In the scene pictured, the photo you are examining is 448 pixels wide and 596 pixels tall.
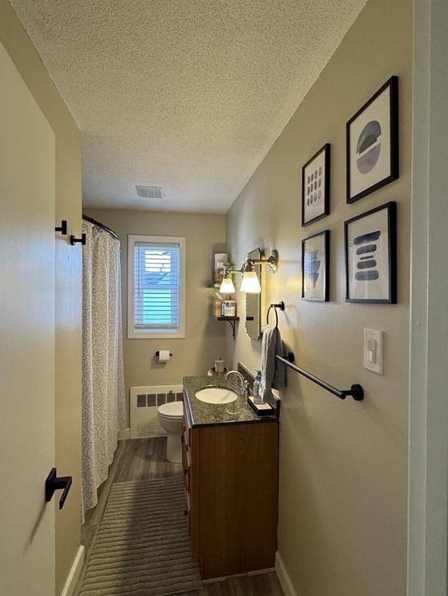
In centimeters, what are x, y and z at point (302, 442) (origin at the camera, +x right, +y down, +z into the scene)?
(37, 67, 145)

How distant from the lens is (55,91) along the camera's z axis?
1.43 m

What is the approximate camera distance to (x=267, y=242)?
78.8 inches

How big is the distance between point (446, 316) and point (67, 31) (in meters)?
1.51

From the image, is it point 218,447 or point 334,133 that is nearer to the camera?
point 334,133

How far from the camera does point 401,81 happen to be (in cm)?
82

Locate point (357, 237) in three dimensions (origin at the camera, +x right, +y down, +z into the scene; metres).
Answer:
(0.44, -0.20, 1.02)

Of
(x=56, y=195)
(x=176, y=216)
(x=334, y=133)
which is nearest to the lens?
(x=334, y=133)

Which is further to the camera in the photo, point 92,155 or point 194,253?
point 194,253

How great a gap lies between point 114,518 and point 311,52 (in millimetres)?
2899

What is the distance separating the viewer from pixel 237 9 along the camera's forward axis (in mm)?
1022

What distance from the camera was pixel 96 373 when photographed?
2.49m

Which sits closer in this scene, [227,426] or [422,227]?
[422,227]

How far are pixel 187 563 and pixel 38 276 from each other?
189 cm

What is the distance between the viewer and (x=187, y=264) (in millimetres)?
3546

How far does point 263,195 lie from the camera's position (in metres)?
2.10

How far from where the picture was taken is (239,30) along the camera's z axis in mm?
1104

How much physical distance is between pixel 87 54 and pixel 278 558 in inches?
103

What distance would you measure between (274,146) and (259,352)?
135 centimetres

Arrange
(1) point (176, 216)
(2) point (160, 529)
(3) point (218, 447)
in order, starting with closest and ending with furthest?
(3) point (218, 447)
(2) point (160, 529)
(1) point (176, 216)

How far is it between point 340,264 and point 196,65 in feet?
3.31

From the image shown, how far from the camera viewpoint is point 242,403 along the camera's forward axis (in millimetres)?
2064

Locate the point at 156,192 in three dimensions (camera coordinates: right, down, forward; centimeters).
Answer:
(-62, -97, 283)
